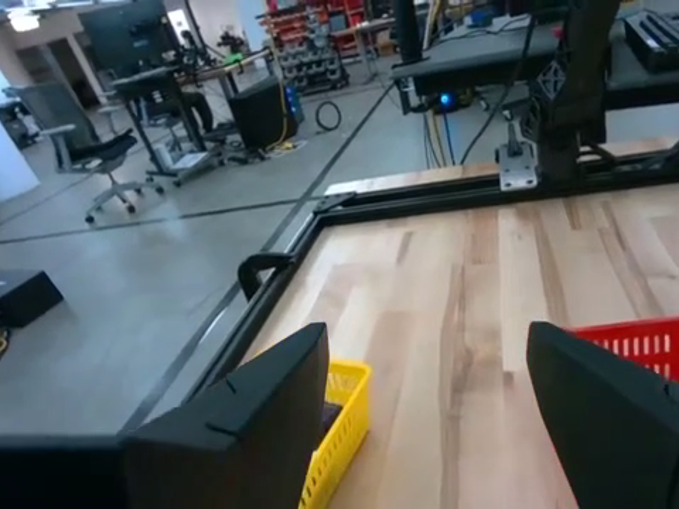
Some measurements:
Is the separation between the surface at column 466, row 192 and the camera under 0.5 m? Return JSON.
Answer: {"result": false}
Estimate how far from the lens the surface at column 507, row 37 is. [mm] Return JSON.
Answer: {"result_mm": 954}
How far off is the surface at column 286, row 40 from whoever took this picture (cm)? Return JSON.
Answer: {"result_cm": 531.5}
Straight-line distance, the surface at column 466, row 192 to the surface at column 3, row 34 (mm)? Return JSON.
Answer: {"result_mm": 6079}
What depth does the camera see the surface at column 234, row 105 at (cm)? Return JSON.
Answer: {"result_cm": 415.4}
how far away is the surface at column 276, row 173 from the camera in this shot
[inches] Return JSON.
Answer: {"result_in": 151.9}
